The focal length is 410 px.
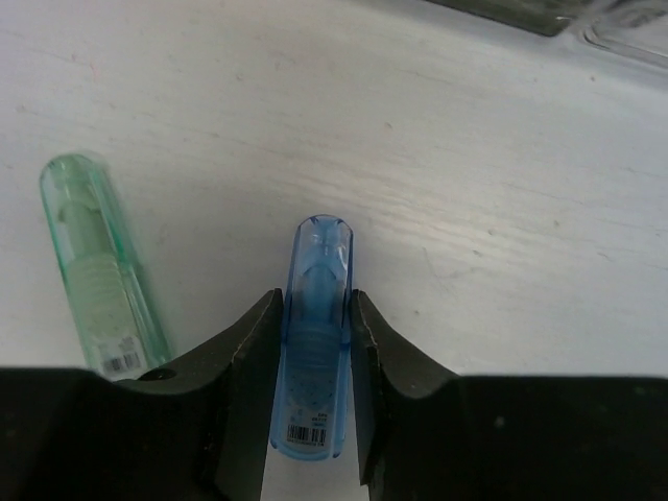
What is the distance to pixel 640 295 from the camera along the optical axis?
15.3 cm

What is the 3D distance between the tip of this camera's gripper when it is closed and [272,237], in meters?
0.029

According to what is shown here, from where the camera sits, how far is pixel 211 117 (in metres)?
0.149

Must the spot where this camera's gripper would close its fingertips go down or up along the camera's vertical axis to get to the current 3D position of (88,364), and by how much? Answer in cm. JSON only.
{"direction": "down", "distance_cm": 2.2}

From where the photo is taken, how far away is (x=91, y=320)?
0.458ft

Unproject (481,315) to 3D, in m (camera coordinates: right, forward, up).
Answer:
(0.055, 0.153, -0.022)

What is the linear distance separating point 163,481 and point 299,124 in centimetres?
12.4

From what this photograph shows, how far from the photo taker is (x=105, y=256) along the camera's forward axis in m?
0.140

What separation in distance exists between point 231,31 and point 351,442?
6.23 inches

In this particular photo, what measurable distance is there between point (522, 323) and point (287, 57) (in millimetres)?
131

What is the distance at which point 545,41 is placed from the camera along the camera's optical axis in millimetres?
149

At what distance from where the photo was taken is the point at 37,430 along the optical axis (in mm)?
32

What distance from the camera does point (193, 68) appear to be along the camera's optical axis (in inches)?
5.83

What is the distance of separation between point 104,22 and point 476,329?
0.582ft

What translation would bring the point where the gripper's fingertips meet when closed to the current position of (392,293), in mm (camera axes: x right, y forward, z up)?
(28, 3, 3)

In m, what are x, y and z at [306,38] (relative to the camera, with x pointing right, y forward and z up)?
(-0.010, 0.148, 0.080)

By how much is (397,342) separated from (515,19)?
0.410ft

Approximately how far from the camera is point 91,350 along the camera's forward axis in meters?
0.140

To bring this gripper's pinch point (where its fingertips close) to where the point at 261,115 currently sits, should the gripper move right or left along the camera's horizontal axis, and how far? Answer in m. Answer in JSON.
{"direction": "left", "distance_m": 0.020}

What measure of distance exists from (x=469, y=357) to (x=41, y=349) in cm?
16.1

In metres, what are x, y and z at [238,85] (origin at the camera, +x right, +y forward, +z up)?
(-0.035, 0.149, 0.063)

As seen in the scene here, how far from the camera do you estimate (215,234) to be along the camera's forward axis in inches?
5.93
